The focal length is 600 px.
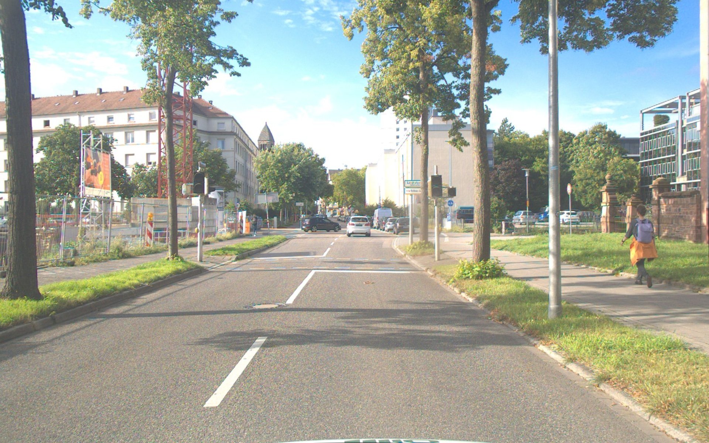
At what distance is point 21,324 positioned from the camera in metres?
8.62

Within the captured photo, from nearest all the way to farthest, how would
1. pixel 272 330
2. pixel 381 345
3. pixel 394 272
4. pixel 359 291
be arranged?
pixel 381 345
pixel 272 330
pixel 359 291
pixel 394 272

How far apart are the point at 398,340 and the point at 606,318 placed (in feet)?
10.3

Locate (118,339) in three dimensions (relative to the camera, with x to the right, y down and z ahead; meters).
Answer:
(-3.24, 1.56, 7.99)

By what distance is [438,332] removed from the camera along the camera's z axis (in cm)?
845

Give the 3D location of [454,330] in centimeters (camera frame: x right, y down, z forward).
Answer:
(137, 156, 868)

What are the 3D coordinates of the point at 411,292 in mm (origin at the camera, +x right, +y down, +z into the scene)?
(1148, 1581, 13268)

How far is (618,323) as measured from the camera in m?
8.27

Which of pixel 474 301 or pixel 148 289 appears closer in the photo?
pixel 474 301

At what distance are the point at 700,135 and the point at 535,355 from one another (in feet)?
75.7

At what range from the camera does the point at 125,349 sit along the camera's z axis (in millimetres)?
7536

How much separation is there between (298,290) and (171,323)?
4.24 meters

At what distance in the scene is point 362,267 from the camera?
20.5 m

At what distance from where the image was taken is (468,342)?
782 cm

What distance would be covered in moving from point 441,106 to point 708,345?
2085cm

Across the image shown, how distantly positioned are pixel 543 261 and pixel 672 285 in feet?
23.8

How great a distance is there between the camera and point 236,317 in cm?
974

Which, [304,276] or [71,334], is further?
[304,276]

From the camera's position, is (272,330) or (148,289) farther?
(148,289)

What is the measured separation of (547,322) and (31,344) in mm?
7071

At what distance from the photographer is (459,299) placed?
40.0ft

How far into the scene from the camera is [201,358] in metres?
6.87

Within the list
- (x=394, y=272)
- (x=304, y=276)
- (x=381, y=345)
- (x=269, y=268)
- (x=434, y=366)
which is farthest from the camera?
(x=269, y=268)
